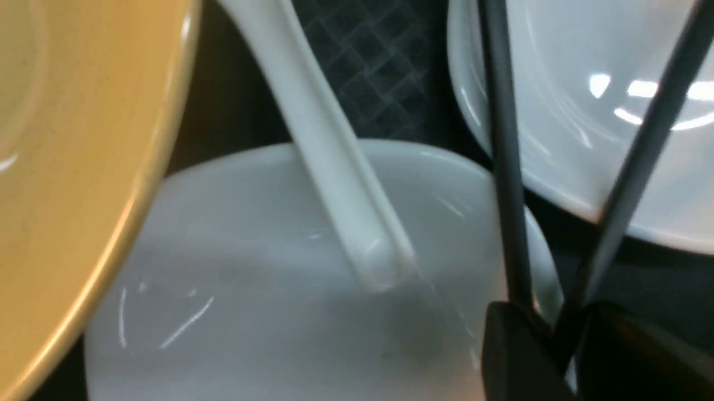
Input: Which is further off, the spoon or the spot at (274, 141)? Don't guess: give "missing" if it isn't shown.
Output: the spot at (274, 141)
Input: depth from camera for the spot at (439, 311)
(Unit: mm)
Output: 147 millimetres
Input: Give me the direct distance from the spot at (508, 271) to the spot at (507, 345). (Unit: mm)
Output: 40 millimetres
